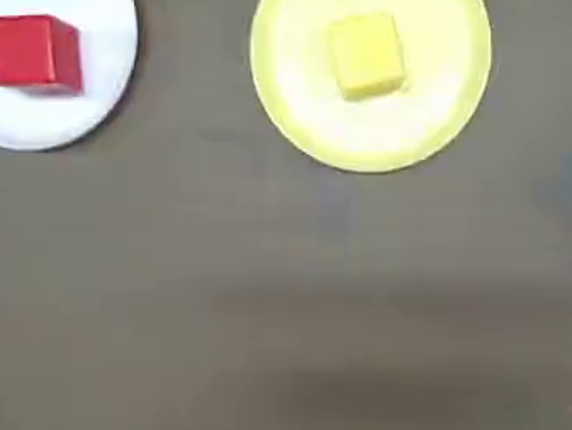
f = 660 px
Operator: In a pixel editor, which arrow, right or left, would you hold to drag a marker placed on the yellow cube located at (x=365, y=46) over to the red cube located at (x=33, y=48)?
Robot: Left
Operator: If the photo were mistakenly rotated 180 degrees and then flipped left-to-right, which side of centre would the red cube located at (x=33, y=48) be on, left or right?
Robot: Left
